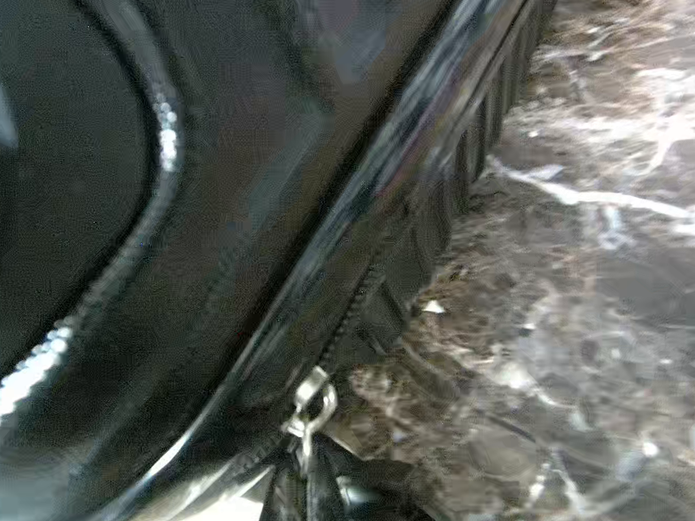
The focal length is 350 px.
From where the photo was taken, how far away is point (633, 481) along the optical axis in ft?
0.428

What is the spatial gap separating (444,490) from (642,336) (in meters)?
0.092

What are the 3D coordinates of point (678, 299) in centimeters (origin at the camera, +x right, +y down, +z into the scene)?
(12.2, 1.4, 15.1)

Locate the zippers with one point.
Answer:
(366, 293)

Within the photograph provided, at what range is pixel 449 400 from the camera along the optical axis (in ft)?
0.512

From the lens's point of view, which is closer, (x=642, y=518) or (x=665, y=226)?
(x=642, y=518)

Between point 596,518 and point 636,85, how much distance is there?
0.185 metres

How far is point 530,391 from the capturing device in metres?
0.150

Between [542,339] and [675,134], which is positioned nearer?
[542,339]

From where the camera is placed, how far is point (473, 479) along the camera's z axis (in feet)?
0.465

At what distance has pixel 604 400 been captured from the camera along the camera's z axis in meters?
0.142

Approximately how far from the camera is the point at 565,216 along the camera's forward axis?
178 millimetres

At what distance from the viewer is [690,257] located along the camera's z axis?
15.6cm

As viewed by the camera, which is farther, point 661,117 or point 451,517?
point 661,117

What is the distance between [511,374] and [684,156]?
0.385 feet

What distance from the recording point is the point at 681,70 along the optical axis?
19.4 cm

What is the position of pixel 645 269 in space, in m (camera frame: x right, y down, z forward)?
(0.117, 0.003, 0.159)

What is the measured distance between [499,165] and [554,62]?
0.071m
